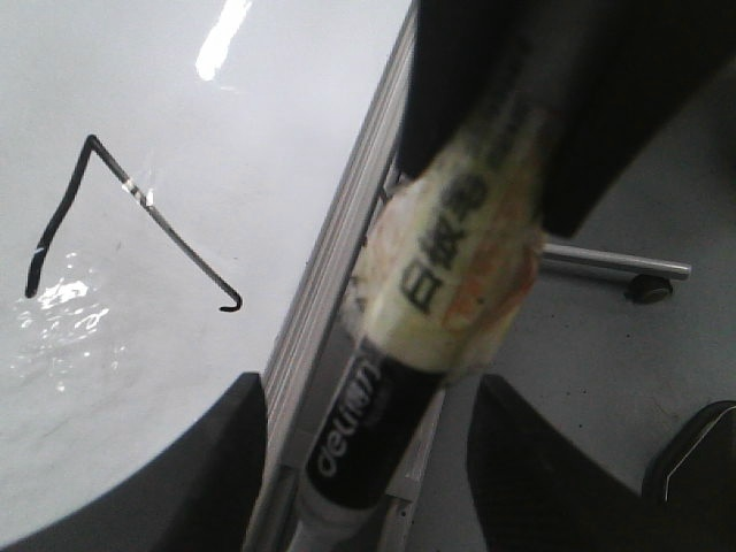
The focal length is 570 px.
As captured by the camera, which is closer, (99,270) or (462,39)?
(462,39)

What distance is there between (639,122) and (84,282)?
18.5 cm

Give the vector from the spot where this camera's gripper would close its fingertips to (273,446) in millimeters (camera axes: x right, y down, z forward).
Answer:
(-37, 42, 103)

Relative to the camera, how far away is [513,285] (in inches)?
3.34

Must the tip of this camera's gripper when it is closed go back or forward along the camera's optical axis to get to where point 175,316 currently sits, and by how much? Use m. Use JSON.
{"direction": "forward", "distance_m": 0.094}

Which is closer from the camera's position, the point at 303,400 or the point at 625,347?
the point at 303,400

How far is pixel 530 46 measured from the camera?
69 millimetres

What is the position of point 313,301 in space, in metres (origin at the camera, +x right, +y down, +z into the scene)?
(-0.024, 0.021, 0.241)

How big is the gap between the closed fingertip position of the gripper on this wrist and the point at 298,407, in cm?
11.8

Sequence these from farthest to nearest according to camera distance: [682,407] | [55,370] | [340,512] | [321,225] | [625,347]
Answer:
[625,347], [682,407], [321,225], [55,370], [340,512]

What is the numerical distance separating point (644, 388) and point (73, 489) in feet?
3.194

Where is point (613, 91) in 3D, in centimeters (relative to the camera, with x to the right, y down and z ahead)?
(2.8, -1.8, 6.4)

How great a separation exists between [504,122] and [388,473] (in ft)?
0.194

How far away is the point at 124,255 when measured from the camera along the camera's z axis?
204mm

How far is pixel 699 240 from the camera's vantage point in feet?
3.463

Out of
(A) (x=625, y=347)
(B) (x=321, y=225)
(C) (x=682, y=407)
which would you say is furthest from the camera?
(A) (x=625, y=347)

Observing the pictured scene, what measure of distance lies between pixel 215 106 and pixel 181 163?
2.9 centimetres

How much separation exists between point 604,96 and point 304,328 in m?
0.186

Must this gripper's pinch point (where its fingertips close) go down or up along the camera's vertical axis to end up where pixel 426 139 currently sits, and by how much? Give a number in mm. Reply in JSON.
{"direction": "up", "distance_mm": 49}

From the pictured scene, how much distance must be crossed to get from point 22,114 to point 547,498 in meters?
0.199

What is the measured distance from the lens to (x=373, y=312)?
8.8 cm

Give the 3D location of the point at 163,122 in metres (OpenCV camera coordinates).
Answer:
(-0.078, -0.050, 0.218)

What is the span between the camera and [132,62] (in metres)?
0.215

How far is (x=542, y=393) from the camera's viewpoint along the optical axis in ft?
3.308

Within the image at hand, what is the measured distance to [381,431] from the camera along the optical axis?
0.090m

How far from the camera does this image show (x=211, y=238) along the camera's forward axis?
8.72 inches

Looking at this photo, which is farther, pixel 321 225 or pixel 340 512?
pixel 321 225
